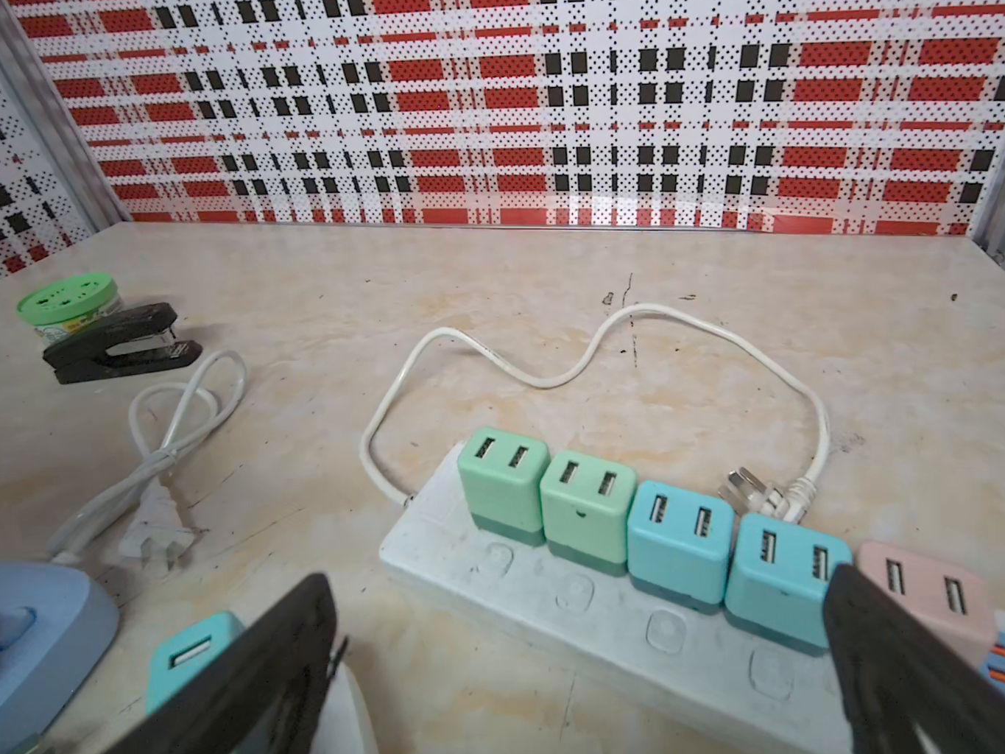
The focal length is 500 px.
If a depth map placed the teal charger plug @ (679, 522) at the distance where the black stapler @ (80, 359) really is, would the mapped distance for the teal charger plug be too high or too low?
=> too high
If the image is cropped to the columns between its left edge and the teal charger plug's center, is the black stapler's center inside the crop?
=> yes
If the black stapler and the long white power strip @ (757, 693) were packed in a box in reverse order from how the photo shows them, which side would the long white power strip be on, right or left?
=> left
Switching sharp focus from the black stapler to the teal charger plug, should the focus distance move farther or nearer?
=> nearer
